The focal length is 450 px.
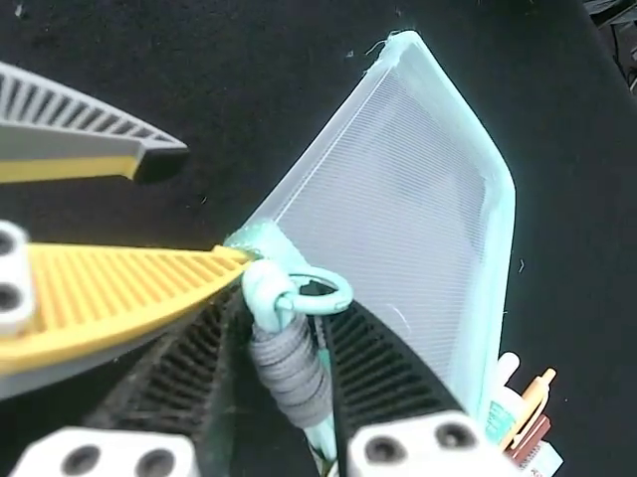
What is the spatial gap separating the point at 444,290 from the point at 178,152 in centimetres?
19.3

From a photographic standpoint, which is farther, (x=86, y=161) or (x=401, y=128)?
(x=401, y=128)

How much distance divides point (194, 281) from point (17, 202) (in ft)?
0.52

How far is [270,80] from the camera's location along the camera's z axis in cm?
26.8

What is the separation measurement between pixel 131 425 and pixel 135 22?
0.23 m

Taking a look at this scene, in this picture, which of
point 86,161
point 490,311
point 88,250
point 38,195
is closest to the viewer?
point 88,250

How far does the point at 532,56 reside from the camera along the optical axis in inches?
12.85

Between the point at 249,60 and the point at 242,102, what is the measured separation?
1.04 inches

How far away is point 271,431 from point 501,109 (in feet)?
0.84

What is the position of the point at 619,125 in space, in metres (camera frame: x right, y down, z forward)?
(0.232, -0.082, 0.342)

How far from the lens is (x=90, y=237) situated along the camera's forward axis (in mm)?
234

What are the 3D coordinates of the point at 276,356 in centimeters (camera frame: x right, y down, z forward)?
(-0.9, 3.1, 11.5)

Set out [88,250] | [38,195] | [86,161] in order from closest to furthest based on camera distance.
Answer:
[88,250]
[86,161]
[38,195]

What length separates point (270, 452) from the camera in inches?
9.78

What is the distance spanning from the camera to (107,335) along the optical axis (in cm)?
9.5

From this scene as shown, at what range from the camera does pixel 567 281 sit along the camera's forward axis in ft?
1.03

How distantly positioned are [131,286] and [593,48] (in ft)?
1.25

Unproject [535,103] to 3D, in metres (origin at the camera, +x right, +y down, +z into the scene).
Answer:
(0.158, -0.092, 0.323)

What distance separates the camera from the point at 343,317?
0.371 feet

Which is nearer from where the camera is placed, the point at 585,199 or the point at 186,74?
the point at 186,74

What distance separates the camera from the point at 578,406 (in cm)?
30.9

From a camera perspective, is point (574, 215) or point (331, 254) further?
point (574, 215)

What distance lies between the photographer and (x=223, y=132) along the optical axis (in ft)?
0.84
